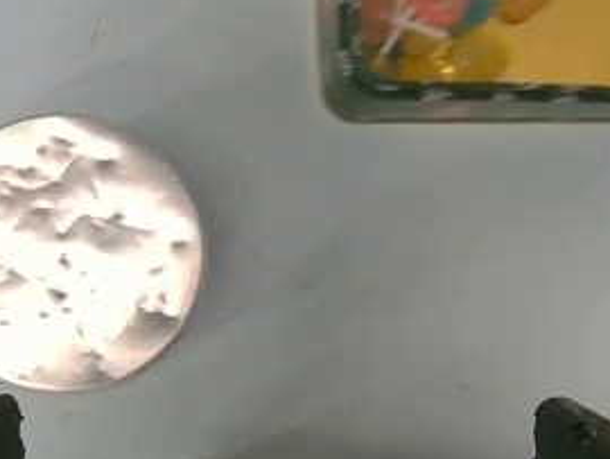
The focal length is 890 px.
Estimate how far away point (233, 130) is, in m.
0.331
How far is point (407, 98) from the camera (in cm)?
29.5
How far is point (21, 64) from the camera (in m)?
0.320
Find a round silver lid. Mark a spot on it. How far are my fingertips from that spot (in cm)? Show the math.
Where the fingertips would meet: at (273, 412), depth ≈ 14.9 cm
Round silver lid: at (62, 229), depth ≈ 25.8 cm
Forward = object depth − fingertip depth = 25.8 − 14.9 = 10.9 cm
Right of the fingertips ≈ -6.3 cm
Down from the fingertips ≈ -4.1 cm
Total distance = √(forward² + right² + down²) = √(10.9² + (-6.3)² + (-4.1)²) = 13.2 cm
